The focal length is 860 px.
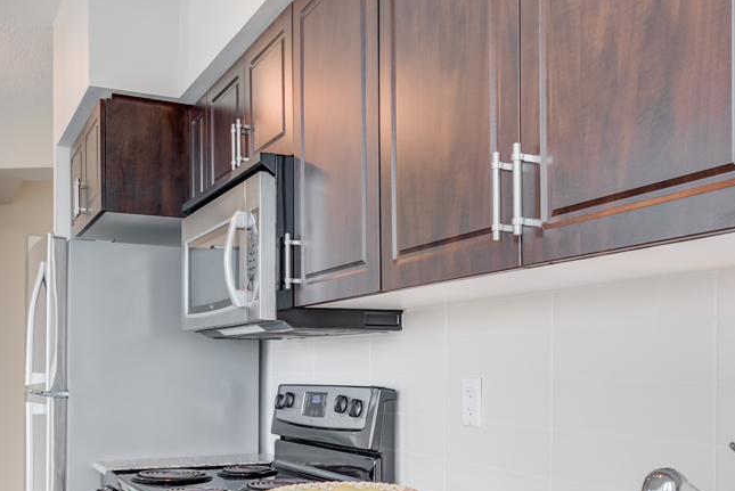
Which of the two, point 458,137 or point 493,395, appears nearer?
point 458,137

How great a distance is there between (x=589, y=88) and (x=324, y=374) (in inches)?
63.3

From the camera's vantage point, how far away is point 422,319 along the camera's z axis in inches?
84.4

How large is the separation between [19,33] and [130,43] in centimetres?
118

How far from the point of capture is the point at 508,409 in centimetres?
180

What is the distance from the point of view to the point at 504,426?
1.81 metres

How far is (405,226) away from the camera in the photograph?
5.29 feet

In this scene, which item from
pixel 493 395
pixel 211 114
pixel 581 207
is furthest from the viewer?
pixel 211 114

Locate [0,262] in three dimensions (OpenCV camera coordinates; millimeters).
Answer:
(-2583, 144, 6064)

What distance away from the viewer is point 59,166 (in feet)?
12.0

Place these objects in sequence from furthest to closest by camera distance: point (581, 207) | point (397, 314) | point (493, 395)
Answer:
point (397, 314) → point (493, 395) → point (581, 207)

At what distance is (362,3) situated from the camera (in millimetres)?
1832

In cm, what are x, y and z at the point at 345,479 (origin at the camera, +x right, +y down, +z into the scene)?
(-6, 65, 229)

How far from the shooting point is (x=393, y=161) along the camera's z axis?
1.67 meters

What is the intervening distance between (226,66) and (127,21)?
1.97 feet

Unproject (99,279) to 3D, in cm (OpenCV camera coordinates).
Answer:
(-89, 12, 286)

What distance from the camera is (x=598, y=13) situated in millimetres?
1177

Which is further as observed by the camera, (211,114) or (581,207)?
(211,114)

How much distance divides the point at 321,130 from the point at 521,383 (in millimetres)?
713

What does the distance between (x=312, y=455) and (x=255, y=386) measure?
2.13ft

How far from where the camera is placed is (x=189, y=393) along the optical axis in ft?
9.65

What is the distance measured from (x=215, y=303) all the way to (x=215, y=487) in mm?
543

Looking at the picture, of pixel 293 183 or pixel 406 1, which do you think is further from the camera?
pixel 293 183
